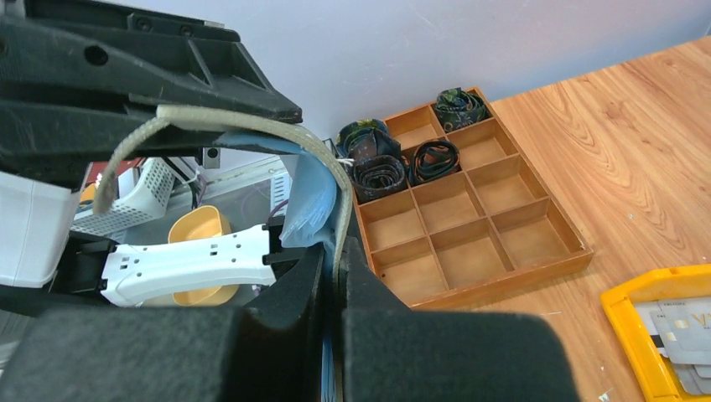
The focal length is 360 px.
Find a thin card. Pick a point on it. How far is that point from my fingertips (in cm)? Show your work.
Where the fingertips would meet: at (337, 246), depth ≈ 14.9 cm
Thin card: at (687, 311), depth ≈ 37.6 cm
Ahead = object depth − fingertip depth = 37.6 − 14.9 = 22.7 cm
Right of the fingertips ≈ 35.8 cm
Down from the fingertips ≈ 9.9 cm
Straight-line distance = √(ahead² + right² + down²) = √(22.7² + 35.8² + 9.9²) = 43.5 cm
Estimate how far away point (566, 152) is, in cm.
55.3
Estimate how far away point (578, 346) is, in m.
0.404
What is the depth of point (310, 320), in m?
0.070
